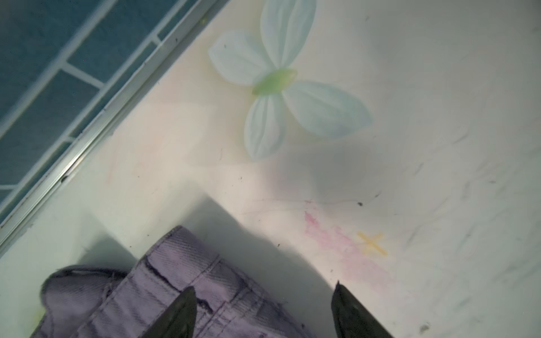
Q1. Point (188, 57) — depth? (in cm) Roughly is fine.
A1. Point (188, 57) sits about 14 centimeters away.

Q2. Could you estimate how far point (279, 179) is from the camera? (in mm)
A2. The camera is 133 millimeters from point (279, 179).

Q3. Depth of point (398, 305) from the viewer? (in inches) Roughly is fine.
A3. Roughly 5 inches from the viewpoint.

